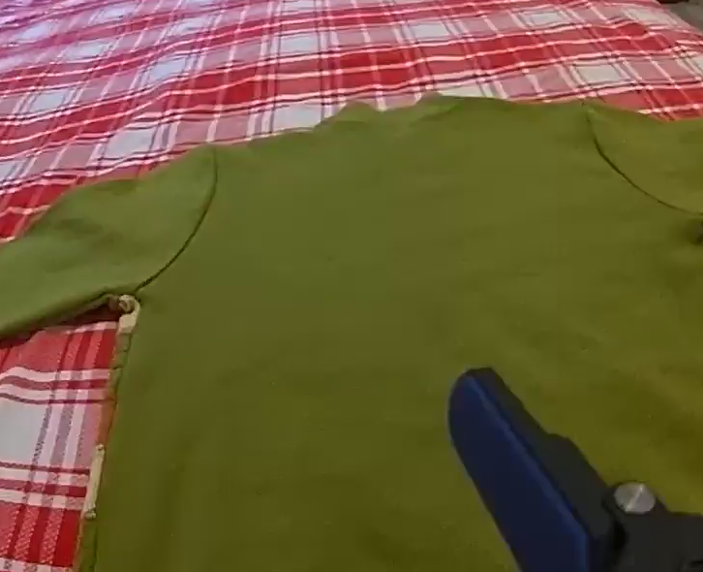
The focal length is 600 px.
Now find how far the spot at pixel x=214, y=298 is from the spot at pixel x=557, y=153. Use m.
0.293 m

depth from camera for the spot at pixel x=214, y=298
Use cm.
36.9 cm

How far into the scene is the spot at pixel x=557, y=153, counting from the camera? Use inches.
18.0 in

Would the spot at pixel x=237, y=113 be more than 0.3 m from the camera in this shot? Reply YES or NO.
YES

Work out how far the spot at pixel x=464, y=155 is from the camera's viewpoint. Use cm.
46.7 cm

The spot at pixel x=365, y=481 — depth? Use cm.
28.5 cm

